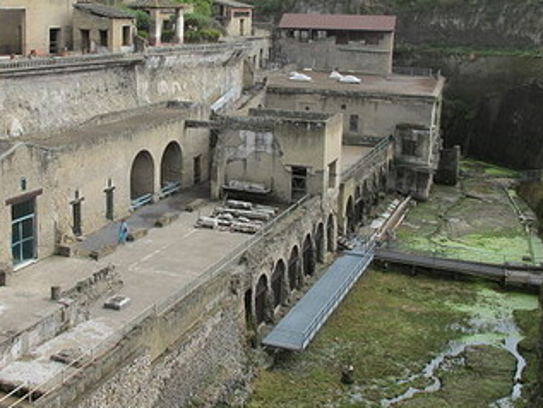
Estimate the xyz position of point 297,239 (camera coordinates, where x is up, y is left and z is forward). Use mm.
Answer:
(-1194, -857, 28677)

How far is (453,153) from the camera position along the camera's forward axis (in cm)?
4694

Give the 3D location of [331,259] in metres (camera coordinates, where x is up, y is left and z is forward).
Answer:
(-2.14, -2.28, 32.55)

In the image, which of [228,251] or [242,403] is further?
[228,251]

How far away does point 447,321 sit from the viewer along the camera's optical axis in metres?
28.5

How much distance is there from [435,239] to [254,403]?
16964 mm

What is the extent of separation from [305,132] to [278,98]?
1552 cm

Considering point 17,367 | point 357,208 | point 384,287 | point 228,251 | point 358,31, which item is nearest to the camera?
point 17,367

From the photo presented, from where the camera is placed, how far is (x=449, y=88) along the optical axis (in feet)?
197

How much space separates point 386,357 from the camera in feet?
82.4

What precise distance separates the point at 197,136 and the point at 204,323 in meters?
13.6

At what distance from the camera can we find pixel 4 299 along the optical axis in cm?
1962

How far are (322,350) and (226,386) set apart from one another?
425 cm

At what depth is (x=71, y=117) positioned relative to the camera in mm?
32641

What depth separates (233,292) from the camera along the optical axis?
76.1 ft

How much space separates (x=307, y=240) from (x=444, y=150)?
817 inches

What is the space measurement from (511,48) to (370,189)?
2758 cm

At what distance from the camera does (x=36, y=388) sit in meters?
15.6

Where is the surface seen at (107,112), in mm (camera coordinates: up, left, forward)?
(3970, 7125, 35001)

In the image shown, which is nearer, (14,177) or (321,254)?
(14,177)

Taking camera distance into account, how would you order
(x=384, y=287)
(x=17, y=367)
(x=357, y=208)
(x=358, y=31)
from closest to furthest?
(x=17, y=367)
(x=384, y=287)
(x=357, y=208)
(x=358, y=31)

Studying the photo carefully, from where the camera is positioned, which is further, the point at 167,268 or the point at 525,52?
the point at 525,52

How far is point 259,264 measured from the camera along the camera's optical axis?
2496 cm
